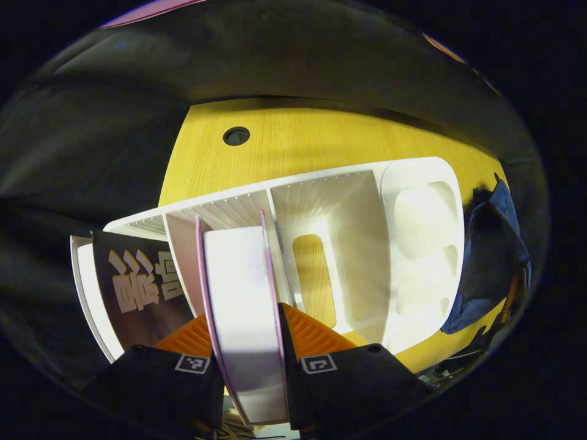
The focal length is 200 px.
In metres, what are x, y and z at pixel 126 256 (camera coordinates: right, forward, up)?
(-0.109, 0.092, -0.028)

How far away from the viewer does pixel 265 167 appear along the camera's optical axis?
0.331 m

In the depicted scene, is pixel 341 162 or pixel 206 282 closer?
pixel 206 282

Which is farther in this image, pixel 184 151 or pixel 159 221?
pixel 184 151

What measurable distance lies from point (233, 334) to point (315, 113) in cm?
42.3

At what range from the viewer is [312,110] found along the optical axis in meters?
0.351

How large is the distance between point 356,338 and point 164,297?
31.1 cm

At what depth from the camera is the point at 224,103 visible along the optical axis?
13.71 inches

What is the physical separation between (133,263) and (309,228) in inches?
9.79

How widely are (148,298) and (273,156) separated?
31.3 cm

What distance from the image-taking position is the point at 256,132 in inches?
13.33

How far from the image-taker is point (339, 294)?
0.297 metres

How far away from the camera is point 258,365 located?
77 millimetres

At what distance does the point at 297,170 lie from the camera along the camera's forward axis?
0.332m

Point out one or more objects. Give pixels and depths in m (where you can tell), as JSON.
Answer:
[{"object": "yellow wooden table", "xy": [328, 141], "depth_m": 0.343}, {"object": "blue schoolbag", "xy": [488, 256]}, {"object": "white bookshelf", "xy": [353, 244], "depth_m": 0.223}]

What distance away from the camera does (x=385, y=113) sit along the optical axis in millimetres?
361

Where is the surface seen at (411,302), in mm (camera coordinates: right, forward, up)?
(112, 139, -81)

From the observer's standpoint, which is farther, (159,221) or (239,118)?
(239,118)
